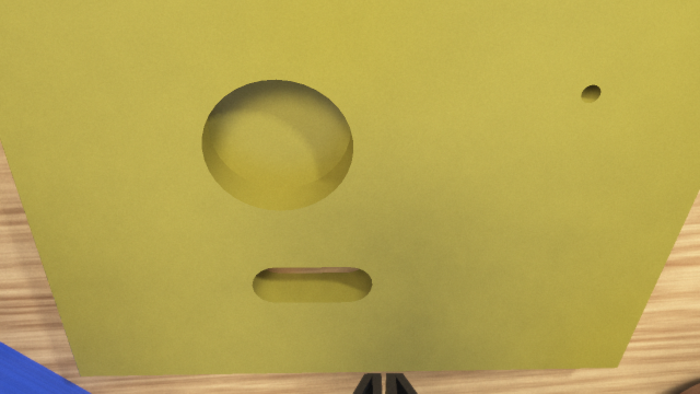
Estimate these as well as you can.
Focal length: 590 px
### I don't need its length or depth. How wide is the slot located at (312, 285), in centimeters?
1.6

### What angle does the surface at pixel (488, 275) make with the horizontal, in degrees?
0

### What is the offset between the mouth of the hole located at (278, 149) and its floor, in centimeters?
1.2

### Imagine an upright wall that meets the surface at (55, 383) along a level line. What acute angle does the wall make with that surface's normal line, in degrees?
90

